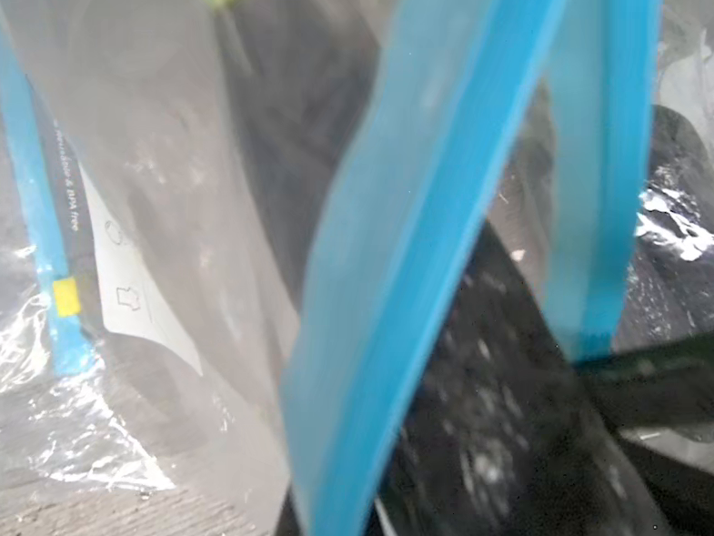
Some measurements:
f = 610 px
Tell me the distance from the viewpoint to the surface at (171, 531).
Answer: 27.8 cm
What's the depth to the surface at (369, 465)?
Answer: 7.7 cm
The surface at (99, 452) to the surface at (31, 518), how far?
Answer: 3.3 cm
What distance is the surface at (360, 515) from the camera at?
Answer: 7.8 cm
How far is the surface at (31, 518) from me, looking through this camera?
Answer: 25.3 cm
